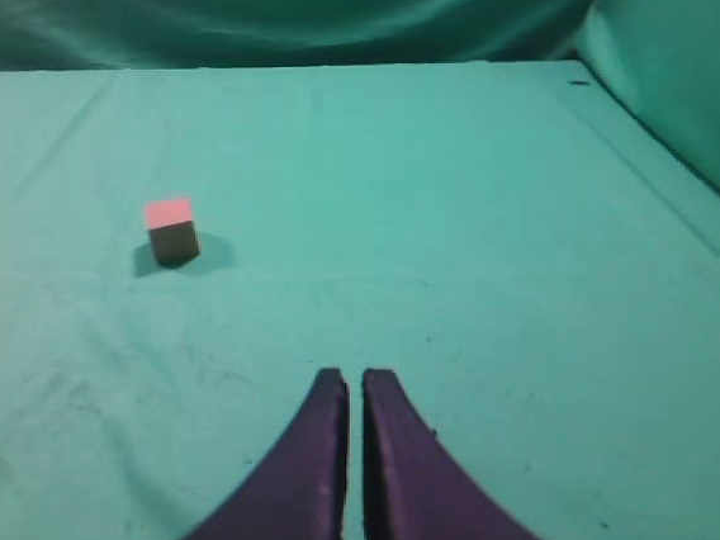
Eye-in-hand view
The distance from the camera to the surface at <123, 94> is 65 cm.
The distance from the camera to the surface at <695, 213> is 45 cm.
The distance from the camera to the surface at <213, 71> is 69 cm.
The distance from the camera to the surface at <711, 405> is 33 cm.
The distance from the camera to the surface at <254, 250> is 44 cm.
The distance from the camera to the surface at <413, 531> is 7 cm.
The range from the camera to the surface at <403, 517> is 7 cm.
The segment joining the surface at <213, 71> and the surface at <403, 517> has a length of 69 cm.
